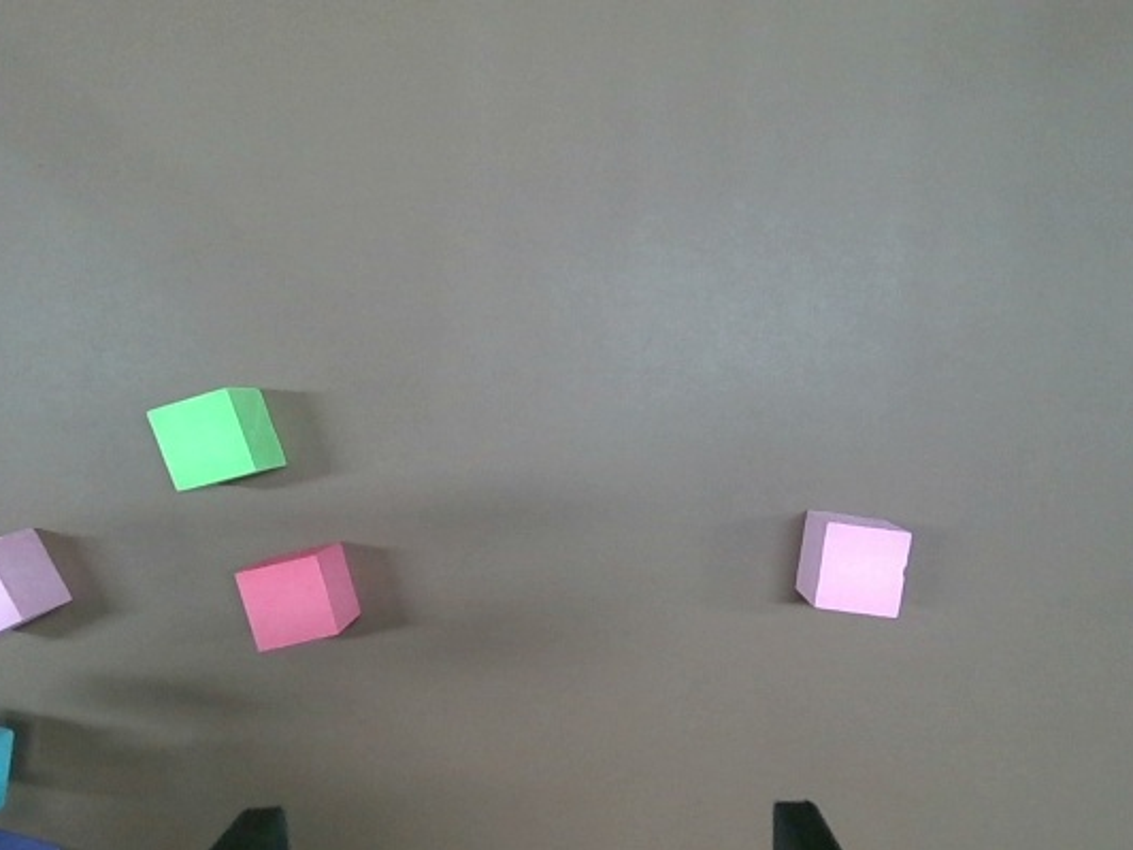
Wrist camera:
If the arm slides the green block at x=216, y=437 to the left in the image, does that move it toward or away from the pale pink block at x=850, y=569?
Away from.
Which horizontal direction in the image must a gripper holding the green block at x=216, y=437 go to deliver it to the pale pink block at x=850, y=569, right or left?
Right.
